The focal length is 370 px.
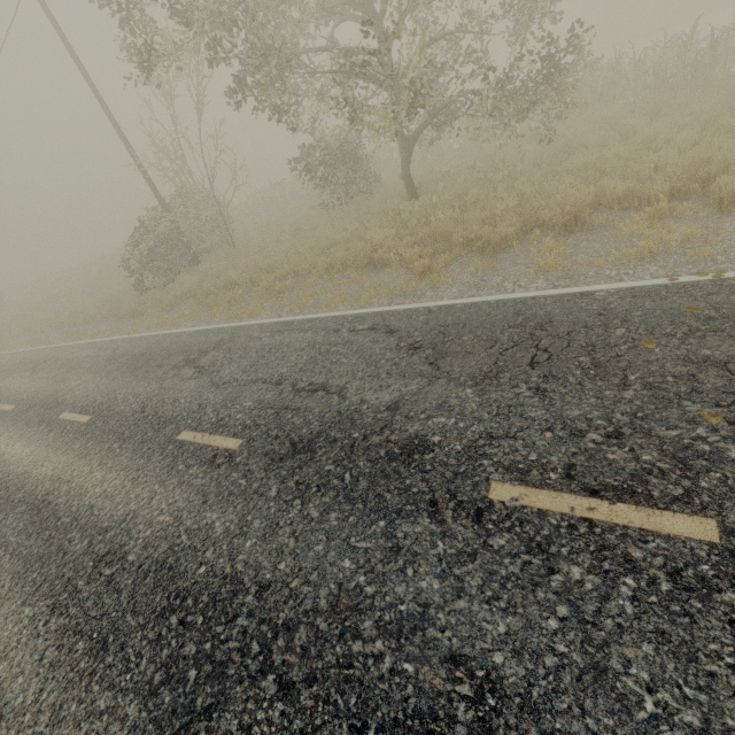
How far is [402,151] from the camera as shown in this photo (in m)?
11.9

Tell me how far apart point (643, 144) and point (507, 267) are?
6097 mm

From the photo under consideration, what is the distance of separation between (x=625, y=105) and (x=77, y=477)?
719 inches

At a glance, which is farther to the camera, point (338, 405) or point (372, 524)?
point (338, 405)

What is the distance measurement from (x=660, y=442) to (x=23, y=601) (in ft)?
23.3

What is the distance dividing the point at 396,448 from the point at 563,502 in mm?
1691

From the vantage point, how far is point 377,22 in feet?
33.3

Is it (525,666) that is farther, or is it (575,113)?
(575,113)

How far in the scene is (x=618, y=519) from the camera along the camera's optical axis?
108 inches

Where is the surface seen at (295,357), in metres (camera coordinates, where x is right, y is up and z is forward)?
(-1.32, 0.18, 6.76)

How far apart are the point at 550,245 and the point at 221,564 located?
23.5 feet

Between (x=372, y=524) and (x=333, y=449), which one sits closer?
(x=372, y=524)

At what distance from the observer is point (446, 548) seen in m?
3.05

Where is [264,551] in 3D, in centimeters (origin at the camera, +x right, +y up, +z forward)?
(-103, -184, 367)

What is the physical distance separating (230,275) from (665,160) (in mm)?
12323

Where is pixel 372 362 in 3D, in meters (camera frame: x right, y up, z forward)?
(0.08, 0.08, 5.69)

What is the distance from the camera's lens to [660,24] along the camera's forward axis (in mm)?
27984

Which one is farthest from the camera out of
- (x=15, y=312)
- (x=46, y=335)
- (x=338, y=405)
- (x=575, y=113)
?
(x=15, y=312)

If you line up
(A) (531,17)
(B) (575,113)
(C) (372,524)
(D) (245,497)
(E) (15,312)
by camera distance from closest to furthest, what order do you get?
(C) (372,524) < (D) (245,497) < (A) (531,17) < (B) (575,113) < (E) (15,312)

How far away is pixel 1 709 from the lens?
11.4 feet

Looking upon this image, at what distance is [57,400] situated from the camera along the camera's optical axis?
9688 millimetres

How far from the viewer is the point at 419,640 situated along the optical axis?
262cm

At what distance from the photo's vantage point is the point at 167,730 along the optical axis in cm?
280
